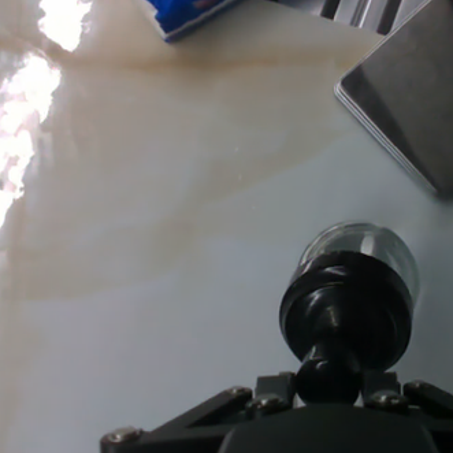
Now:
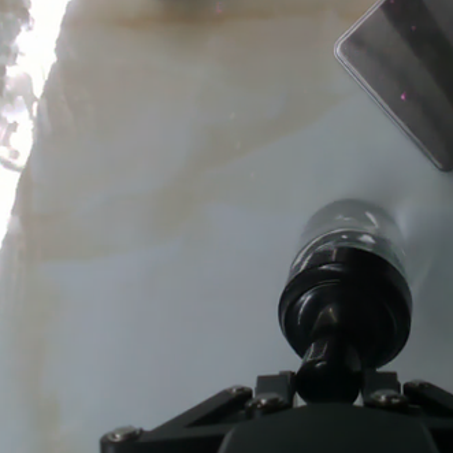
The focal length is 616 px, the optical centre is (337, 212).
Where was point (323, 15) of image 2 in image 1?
[323, 63]
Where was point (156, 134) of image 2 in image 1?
[160, 168]
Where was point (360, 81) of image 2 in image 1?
[358, 115]
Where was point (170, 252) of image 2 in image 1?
[165, 286]
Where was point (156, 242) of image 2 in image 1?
[151, 276]
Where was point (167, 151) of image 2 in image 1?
[169, 183]
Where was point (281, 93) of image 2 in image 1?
[283, 130]
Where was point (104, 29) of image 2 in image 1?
[118, 71]
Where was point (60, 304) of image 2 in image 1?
[40, 347]
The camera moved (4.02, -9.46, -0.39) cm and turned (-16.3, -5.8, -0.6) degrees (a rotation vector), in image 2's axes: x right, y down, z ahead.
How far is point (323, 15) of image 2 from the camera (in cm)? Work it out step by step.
In image 1: (323, 63)
Lens distortion: small
With the camera's turn undone = (323, 63) rotated by (16.3, 5.8, 0.6) degrees = (391, -143)
Parallax in y = -143 − 15 = -158 px
Pixels from centre = -143 − 212 = -355 px
Depth = (focal length × move down − pixels from centre × move ahead) / parallax = (616 × (-9.46) − (-355) × (-0.39)) / (-158) = (-5827.36 − 138.45) / (-158) = -5965.81 / (-158) = 37.8 cm
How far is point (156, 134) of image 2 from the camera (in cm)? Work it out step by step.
In image 1: (160, 168)
Lens distortion: small
With the camera's turn undone = (160, 168) rotated by (16.3, 5.8, 0.6) degrees = (219, -15)
Parallax in y = -15 − 134 = -149 px
Pixels from centre = -15 − 212 = -227 px
Depth = (focal length × move down − pixels from centre × move ahead) / parallax = (616 × (-9.46) − (-227) × (-0.39)) / (-149) = (-5827.36 − 88.53) / (-149) = -5915.89 / (-149) = 39.7 cm
